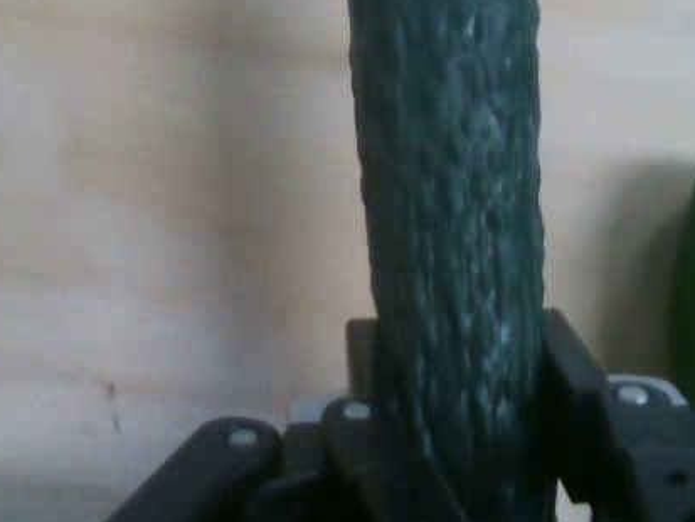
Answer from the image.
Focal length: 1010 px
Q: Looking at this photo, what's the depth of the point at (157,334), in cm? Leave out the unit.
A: 26.4
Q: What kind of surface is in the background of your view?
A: A pale wooden surface
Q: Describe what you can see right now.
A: A dark green, bumpy-skinned cucumber is between my black gripper fingers, with a pale wooden surface behind it. Part of another green object shows at the right edge. The image is a little blurry, and there are soft shadows on the wood.
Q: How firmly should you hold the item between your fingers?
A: Hold it gently but securely, so that it doesn't slip and its skin isn't bruised.
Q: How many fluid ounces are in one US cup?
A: 8 fluid ounces
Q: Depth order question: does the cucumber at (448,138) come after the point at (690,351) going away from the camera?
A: No.
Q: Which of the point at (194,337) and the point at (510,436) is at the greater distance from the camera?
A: point at (194,337)
